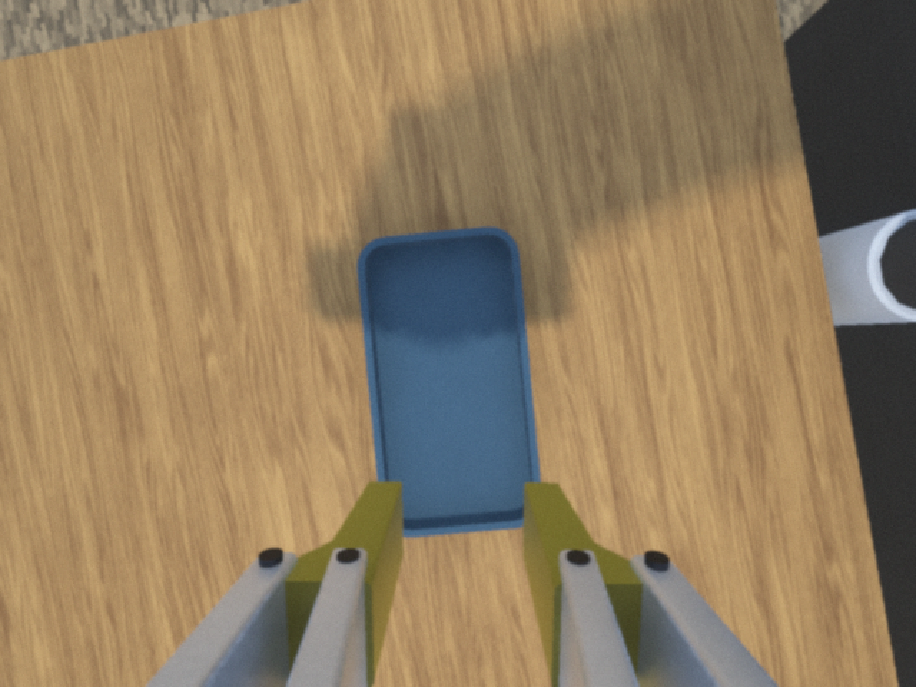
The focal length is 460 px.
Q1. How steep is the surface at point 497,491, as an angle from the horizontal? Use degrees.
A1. Approximately 0°

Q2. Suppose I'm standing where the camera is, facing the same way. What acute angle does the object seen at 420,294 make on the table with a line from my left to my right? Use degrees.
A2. Approximately 85°

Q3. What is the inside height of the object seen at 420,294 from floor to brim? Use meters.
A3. Approximately 0.018 m

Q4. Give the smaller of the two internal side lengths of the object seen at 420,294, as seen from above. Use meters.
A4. Approximately 0.118 m

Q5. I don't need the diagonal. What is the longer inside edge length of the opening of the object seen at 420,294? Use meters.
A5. Approximately 0.229 m

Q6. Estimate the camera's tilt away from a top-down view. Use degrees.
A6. Approximately 1°

